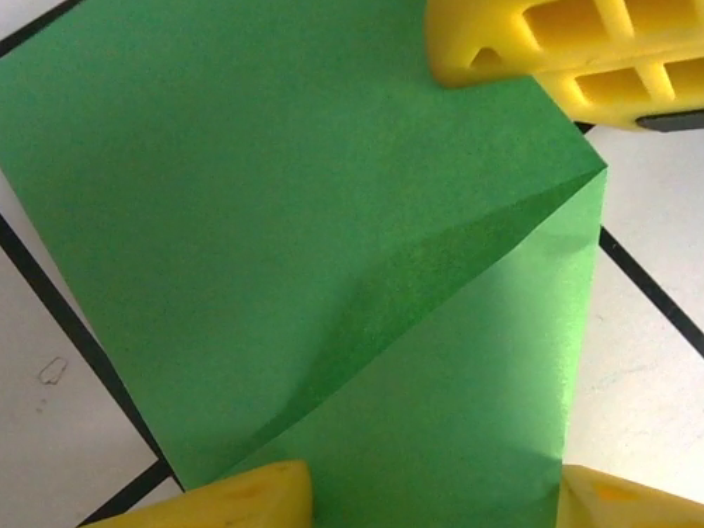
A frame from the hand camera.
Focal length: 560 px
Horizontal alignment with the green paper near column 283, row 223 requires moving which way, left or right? left
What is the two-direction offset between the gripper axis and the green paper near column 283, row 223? left 27mm, up 37mm
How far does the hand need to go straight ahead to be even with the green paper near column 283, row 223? roughly 31mm
